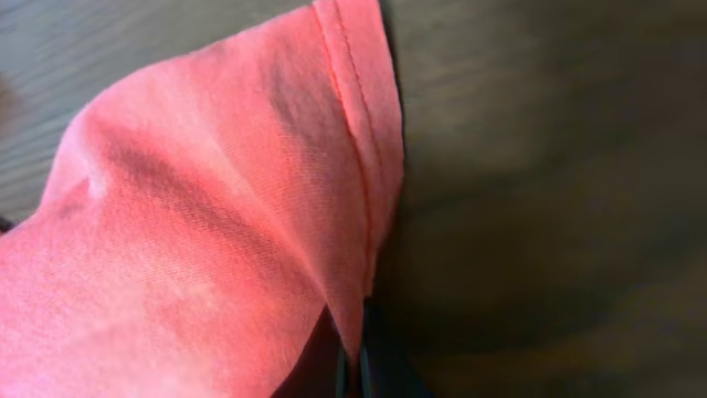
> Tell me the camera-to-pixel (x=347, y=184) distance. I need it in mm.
99
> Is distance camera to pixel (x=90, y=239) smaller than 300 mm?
Yes.
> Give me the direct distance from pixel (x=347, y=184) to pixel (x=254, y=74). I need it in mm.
46
